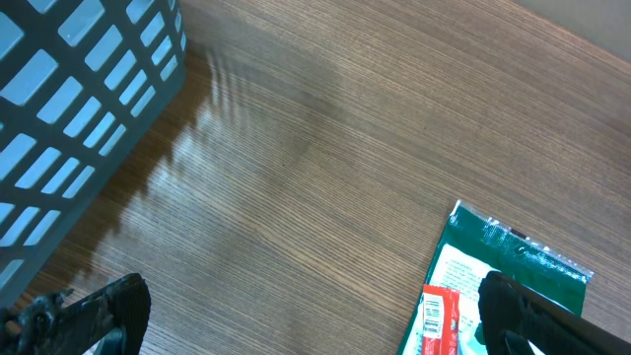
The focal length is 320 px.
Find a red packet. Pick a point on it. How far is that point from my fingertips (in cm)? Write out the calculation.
Where the fingertips would meet: pixel (313, 291), depth ≈ 9.5 cm
Red packet: pixel (441, 312), depth ≈ 27.4 cm
Ahead = object depth - fingertip depth = 27.4 - 9.5 = 17.9 cm
Right of the fingertips ≈ 10.8 cm
Down from the fingertips ≈ 8.1 cm
Distance = √(ahead² + right² + down²) = √(17.9² + 10.8² + 8.1²) = 22.4 cm
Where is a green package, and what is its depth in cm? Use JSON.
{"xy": [483, 247], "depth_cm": 29.3}
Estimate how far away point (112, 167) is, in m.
0.266
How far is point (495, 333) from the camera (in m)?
0.085
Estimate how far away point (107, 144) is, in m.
0.234
